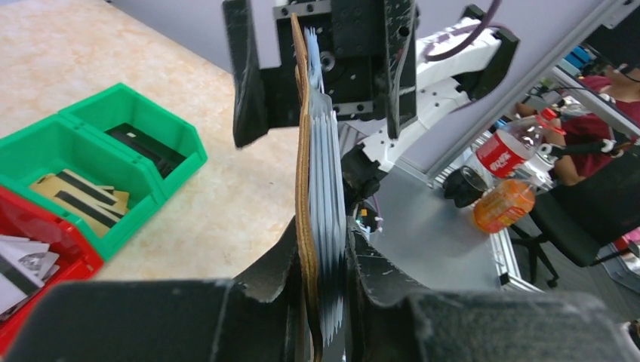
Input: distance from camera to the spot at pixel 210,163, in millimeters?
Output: 622 mm
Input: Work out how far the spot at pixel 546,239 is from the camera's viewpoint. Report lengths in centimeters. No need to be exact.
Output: 232 cm
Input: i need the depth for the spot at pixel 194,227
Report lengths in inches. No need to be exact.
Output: 21 in
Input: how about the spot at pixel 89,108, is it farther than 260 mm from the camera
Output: yep
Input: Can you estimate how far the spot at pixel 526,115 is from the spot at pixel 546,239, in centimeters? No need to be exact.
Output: 181 cm
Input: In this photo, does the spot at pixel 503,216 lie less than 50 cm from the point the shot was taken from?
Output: nope
